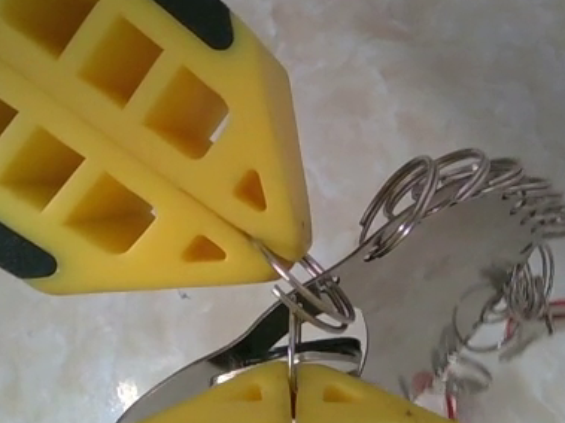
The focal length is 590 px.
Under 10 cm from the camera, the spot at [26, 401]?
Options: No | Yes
No
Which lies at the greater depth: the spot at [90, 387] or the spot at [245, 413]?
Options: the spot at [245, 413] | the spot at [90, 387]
the spot at [90, 387]
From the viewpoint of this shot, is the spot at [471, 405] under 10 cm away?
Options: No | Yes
No
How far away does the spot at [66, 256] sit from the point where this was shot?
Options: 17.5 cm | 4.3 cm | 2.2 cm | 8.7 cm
8.7 cm
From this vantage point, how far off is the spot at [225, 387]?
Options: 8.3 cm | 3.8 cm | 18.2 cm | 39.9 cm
8.3 cm
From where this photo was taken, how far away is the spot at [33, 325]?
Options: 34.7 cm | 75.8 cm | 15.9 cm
34.7 cm
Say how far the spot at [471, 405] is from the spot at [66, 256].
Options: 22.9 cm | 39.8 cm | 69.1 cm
22.9 cm
